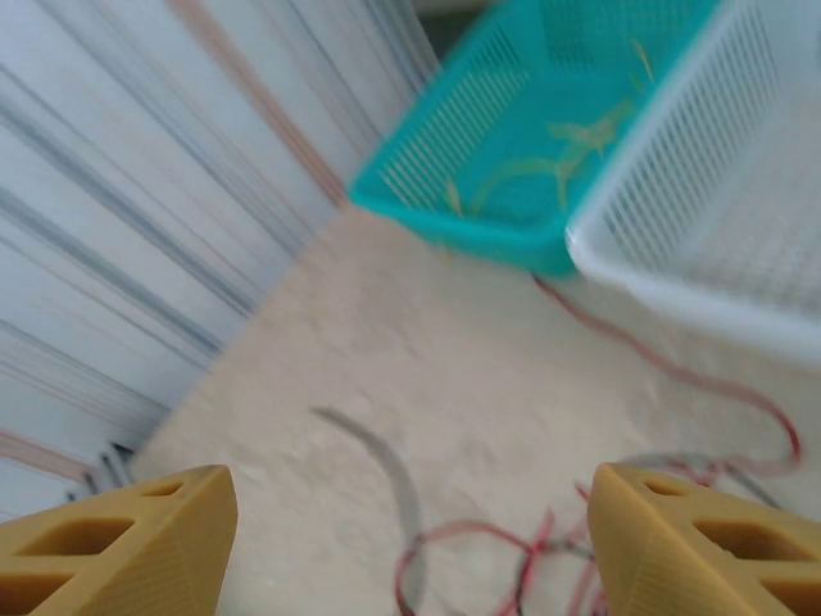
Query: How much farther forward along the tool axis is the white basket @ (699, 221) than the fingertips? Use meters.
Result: 0.34 m
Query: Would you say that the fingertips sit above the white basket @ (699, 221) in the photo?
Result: no
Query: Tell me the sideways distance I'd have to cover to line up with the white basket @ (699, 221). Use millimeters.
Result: right by 239 mm
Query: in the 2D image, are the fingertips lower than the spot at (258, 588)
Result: no
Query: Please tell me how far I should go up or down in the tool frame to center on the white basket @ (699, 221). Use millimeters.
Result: down by 53 mm
